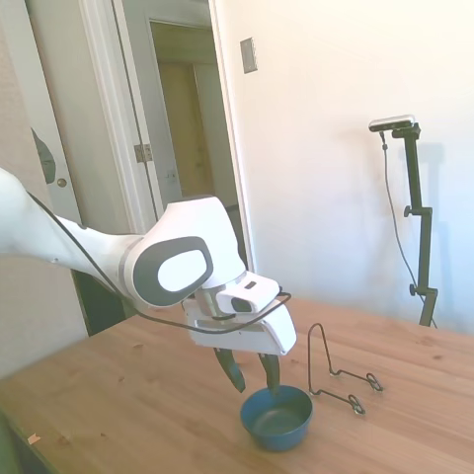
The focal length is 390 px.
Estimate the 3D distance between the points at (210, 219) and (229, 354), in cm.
24.9
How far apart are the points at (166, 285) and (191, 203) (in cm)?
11.9
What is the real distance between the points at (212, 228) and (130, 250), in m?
0.112
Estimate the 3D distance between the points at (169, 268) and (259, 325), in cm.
16.6
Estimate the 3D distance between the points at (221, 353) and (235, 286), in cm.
15.3
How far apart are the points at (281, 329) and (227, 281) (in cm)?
10.4
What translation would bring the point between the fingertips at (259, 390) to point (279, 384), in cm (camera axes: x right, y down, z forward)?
3.4, -1.9, -2.4
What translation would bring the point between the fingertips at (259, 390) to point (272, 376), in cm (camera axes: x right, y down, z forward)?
2.1, -4.1, -4.8
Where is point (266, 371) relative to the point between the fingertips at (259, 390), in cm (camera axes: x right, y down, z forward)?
1.2, -4.8, -4.6
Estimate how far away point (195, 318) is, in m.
0.643
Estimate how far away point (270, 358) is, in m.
0.594
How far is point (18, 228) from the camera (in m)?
0.412
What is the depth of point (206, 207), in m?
0.539
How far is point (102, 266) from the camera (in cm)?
55.4
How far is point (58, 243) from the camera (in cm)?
51.0
